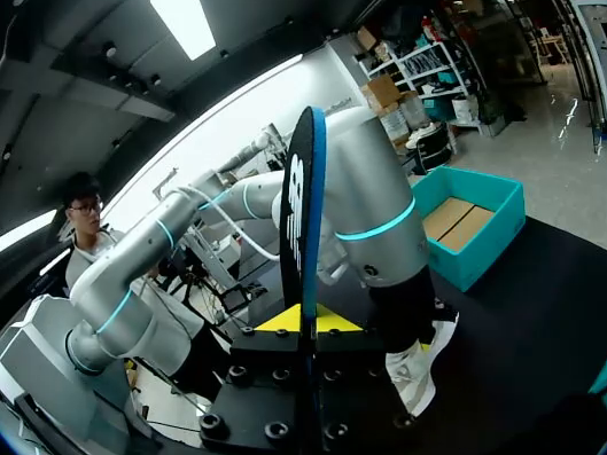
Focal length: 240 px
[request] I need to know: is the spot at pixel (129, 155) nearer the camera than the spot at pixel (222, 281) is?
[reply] No.
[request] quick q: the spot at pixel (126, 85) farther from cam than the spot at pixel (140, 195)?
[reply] No.
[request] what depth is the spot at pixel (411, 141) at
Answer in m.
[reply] The z-distance from the camera to the spot at pixel (411, 141) is 1.5 meters.
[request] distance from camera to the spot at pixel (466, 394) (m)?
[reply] From the viewpoint of this photo, the spot at pixel (466, 394) is 0.3 meters away.
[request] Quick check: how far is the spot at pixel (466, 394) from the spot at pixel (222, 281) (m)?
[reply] Between the spot at pixel (466, 394) and the spot at pixel (222, 281), the distance is 2.1 meters.
